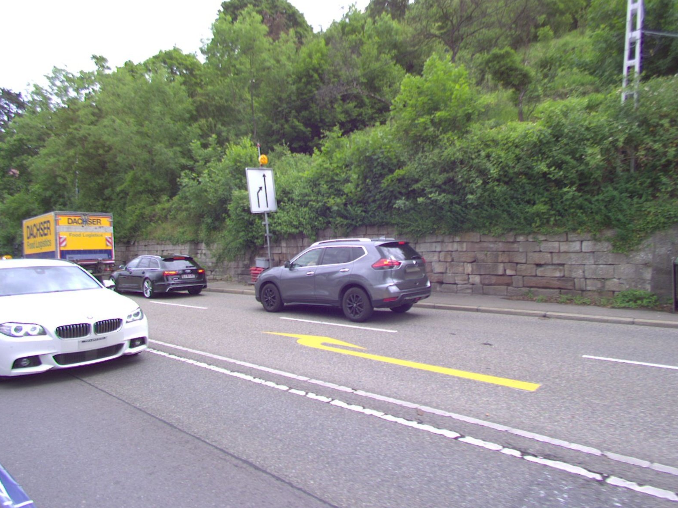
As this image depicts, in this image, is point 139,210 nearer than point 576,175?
No

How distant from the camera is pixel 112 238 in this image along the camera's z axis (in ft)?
70.4

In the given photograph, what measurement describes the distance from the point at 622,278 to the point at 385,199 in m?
6.65

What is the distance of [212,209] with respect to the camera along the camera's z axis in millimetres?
21105

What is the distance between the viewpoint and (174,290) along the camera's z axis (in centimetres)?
1428

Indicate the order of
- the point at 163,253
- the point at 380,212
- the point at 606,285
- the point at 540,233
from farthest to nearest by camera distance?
1. the point at 163,253
2. the point at 380,212
3. the point at 540,233
4. the point at 606,285

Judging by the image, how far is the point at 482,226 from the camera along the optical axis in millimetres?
11336

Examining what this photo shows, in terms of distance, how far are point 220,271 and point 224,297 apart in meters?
4.83

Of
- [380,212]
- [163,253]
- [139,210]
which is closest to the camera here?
[380,212]

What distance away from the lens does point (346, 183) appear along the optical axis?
14466mm

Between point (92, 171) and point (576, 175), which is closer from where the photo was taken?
point (576, 175)

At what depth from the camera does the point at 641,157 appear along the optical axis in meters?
9.58

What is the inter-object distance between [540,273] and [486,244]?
1490mm

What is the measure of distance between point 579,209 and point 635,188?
1.14 m

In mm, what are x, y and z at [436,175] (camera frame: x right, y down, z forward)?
(2724, -2127, 12123)

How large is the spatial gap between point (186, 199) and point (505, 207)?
17.3 meters

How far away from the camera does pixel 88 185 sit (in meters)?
27.2

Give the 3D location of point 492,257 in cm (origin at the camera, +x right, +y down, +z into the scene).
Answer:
(397, 9, 1129)

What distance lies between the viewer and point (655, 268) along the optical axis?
9.23 meters

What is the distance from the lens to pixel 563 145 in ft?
33.6

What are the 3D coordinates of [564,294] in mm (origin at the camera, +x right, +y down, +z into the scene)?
(5314, 930, 10285)

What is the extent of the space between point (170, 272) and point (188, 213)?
26.2 ft
